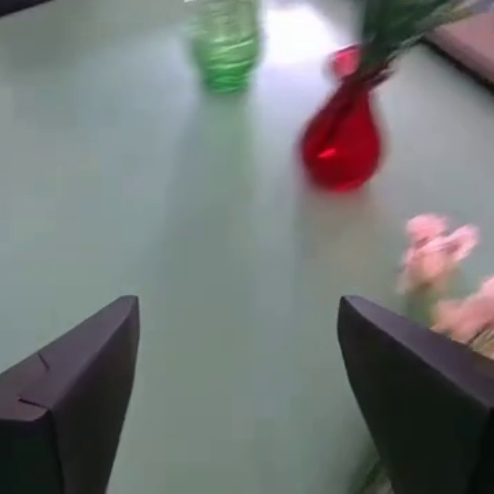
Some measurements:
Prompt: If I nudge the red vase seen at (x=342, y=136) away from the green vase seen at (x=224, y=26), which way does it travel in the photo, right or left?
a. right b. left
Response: a

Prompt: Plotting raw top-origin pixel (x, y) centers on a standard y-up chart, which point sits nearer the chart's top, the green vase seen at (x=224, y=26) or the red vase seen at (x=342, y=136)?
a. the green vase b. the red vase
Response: b

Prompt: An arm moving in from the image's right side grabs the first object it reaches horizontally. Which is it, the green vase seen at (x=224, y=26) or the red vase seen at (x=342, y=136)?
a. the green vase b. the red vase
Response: b

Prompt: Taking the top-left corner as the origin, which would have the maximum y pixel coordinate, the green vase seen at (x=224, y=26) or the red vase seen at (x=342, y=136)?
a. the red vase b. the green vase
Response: a

